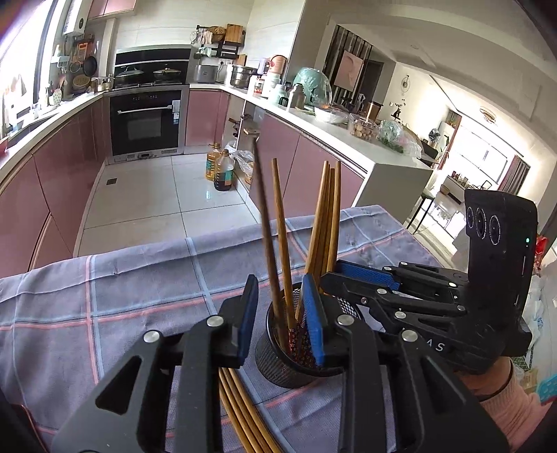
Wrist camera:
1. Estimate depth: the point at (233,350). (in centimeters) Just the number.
6.6
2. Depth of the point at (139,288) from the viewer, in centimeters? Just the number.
22.5
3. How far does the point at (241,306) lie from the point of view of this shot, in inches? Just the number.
3.5
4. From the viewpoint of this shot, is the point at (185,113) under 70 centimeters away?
no
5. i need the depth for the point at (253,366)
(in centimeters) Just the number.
20.0
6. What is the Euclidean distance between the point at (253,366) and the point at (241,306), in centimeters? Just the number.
16.5
